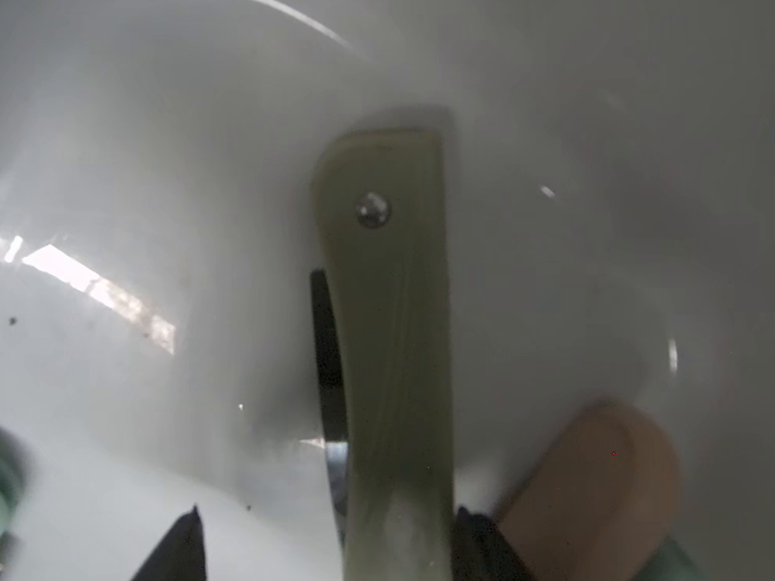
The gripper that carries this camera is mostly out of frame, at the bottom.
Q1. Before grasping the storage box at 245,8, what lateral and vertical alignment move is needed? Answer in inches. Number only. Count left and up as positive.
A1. 0.6, 3.3

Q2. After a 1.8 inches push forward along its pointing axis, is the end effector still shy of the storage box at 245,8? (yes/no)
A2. no

